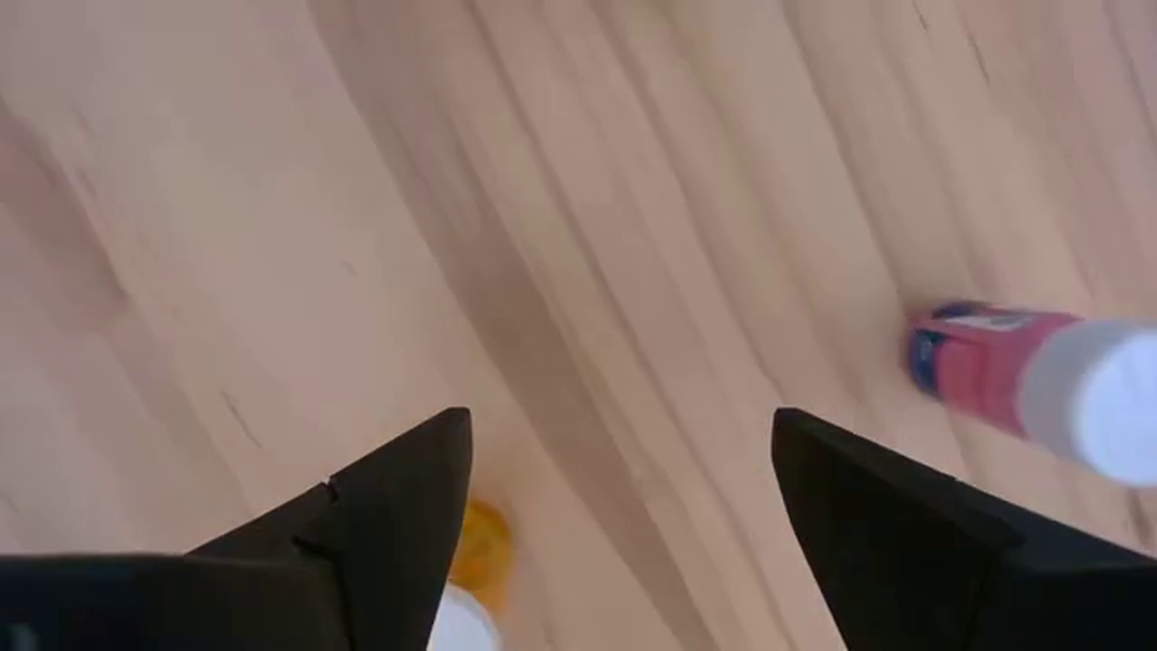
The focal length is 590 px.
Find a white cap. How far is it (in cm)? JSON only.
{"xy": [1087, 398], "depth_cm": 13.7}
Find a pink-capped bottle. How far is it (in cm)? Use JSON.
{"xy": [1045, 371], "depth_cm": 14.8}
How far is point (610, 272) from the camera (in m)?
0.21
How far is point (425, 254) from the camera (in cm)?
21.5
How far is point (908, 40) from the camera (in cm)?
20.1
